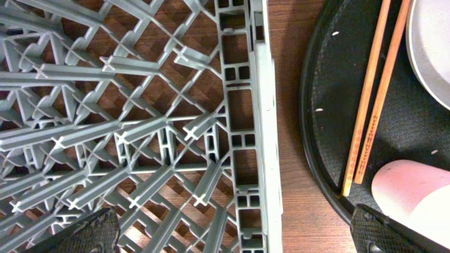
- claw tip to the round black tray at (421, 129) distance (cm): 23.9
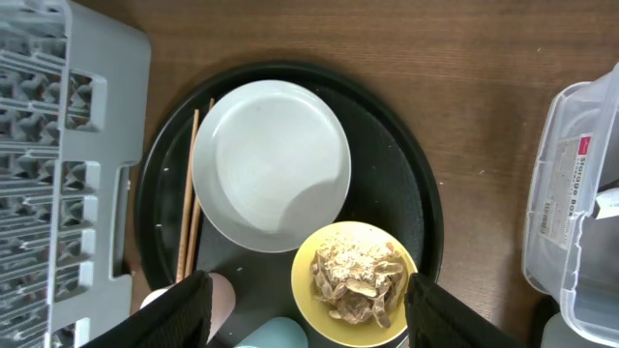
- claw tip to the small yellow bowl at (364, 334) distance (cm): 24.0
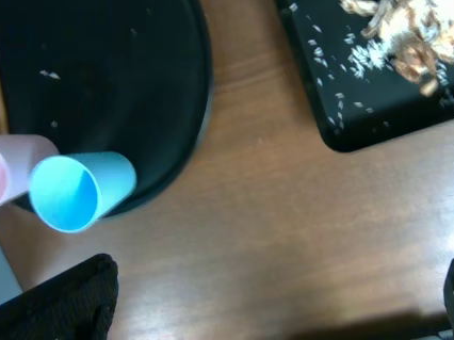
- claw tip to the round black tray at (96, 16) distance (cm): 39.9
